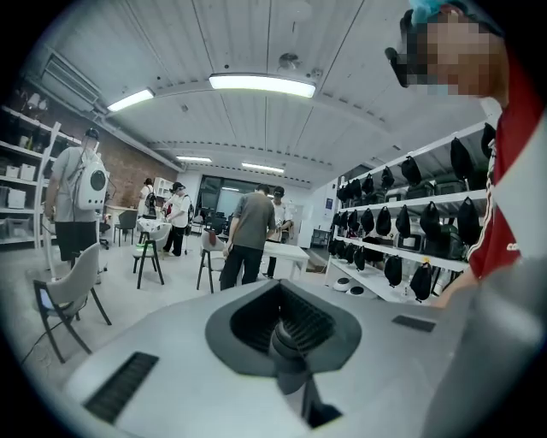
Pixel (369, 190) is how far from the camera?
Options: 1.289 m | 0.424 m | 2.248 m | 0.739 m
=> 1.289 m
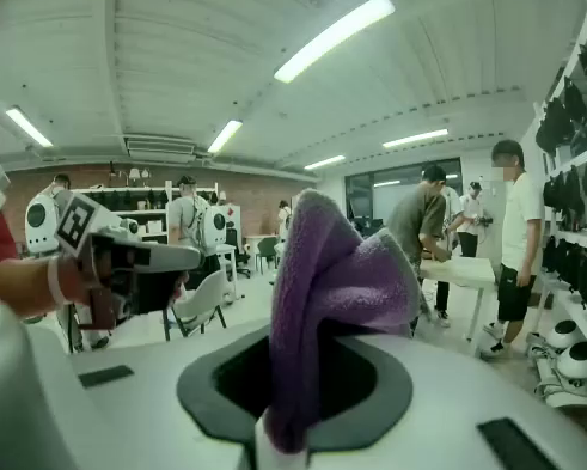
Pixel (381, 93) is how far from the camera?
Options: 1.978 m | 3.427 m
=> 1.978 m
